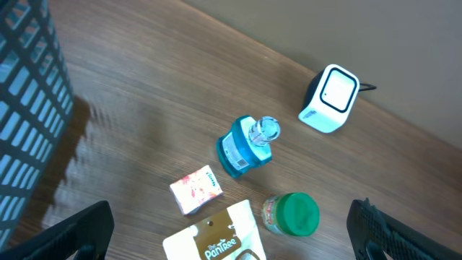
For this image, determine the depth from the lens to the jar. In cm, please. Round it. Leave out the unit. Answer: 36
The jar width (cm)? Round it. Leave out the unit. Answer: 6
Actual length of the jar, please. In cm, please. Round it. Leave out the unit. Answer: 10
